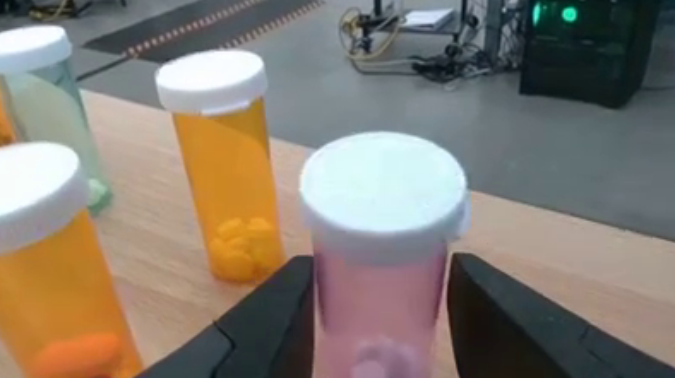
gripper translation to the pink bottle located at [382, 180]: 0.002 metres left / 0.023 metres up / 0.007 metres back
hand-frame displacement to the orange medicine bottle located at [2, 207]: 0.065 metres left / 0.020 metres up / 0.011 metres back
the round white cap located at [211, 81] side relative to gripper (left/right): left
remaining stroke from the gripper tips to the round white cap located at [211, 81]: 0.038 metres
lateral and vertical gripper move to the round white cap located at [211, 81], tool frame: 0.040 metres left / 0.032 metres up
